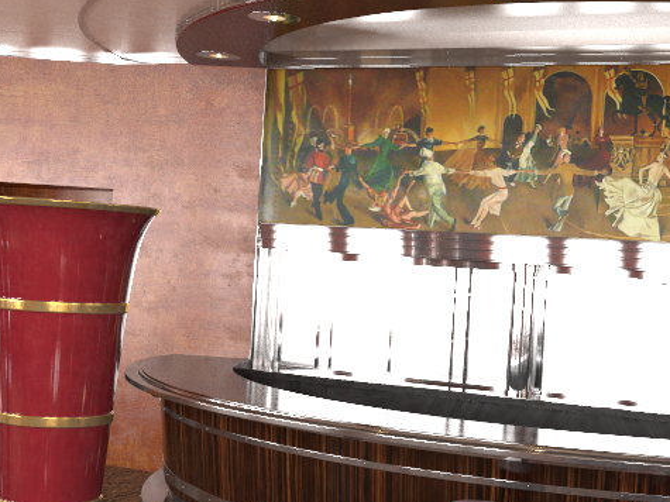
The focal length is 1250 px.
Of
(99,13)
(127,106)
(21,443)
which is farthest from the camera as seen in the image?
(127,106)

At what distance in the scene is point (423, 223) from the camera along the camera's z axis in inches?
399

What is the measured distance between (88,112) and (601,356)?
5.02 meters

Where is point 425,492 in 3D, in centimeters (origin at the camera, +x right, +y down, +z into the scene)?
(50, 133, 684)

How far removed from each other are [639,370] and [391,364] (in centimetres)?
213

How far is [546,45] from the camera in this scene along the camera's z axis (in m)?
9.61

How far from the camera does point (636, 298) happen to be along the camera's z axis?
946 cm

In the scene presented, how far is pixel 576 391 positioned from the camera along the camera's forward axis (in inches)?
380

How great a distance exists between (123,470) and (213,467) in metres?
3.13

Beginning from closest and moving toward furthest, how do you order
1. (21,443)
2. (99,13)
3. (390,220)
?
(21,443) → (99,13) → (390,220)

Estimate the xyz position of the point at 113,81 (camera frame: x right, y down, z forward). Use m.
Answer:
(-1.95, -1.50, 11.31)

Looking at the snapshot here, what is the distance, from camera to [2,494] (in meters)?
2.53

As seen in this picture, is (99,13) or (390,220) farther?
(390,220)

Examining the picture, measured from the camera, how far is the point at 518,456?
631 cm

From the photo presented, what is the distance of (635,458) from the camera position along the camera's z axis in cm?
623

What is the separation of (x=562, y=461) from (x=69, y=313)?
13.8ft

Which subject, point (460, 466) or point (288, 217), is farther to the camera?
point (288, 217)

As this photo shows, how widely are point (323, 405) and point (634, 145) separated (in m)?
3.33

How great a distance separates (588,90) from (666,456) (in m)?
3.97

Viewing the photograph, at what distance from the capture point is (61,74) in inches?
445

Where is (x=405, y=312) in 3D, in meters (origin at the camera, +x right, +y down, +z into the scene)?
(0.59, 0.51, 10.41)

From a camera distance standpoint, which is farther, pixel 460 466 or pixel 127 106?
pixel 127 106

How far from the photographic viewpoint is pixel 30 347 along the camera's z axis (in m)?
2.48
